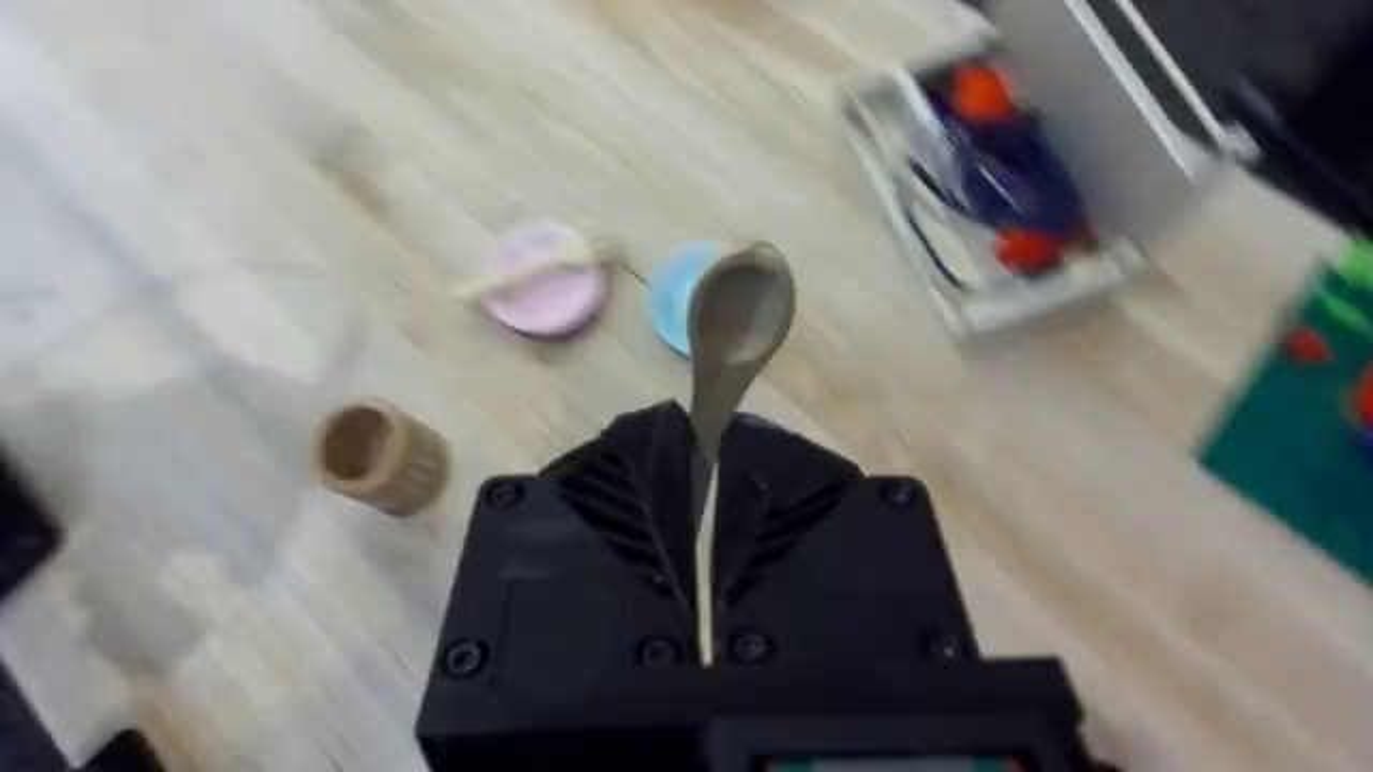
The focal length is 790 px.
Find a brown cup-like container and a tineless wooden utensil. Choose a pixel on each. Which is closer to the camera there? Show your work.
Brown cup-like container: at (382, 453), depth ≈ 49.4 cm
Tineless wooden utensil: at (741, 322), depth ≈ 18.8 cm
Comparison: 18.8 < 49.4
Closer to the camera: tineless wooden utensil
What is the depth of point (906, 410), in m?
0.493
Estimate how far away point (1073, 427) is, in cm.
48.4
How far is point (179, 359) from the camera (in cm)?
53.7
